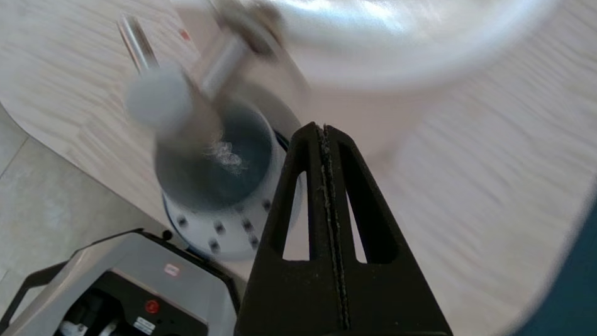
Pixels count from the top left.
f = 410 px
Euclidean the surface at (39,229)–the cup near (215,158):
113.9 cm
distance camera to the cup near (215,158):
23.9 cm
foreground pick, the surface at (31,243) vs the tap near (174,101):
the tap near (174,101)
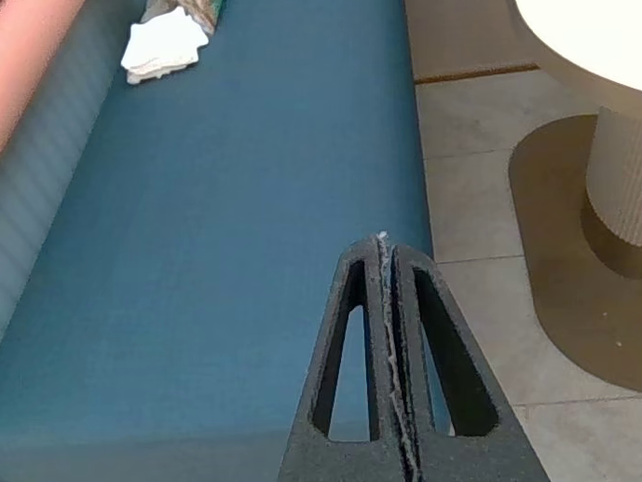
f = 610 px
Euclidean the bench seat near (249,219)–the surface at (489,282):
61.1 cm
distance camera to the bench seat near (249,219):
77.8 cm
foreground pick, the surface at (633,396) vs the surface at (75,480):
the surface at (75,480)
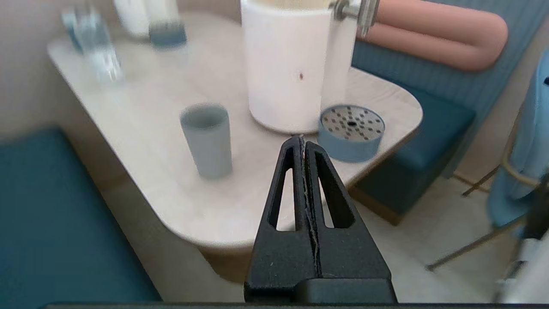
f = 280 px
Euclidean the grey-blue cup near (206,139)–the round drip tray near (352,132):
26.8 cm
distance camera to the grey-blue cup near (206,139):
43.5 cm
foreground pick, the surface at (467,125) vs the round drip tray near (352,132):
the round drip tray near (352,132)
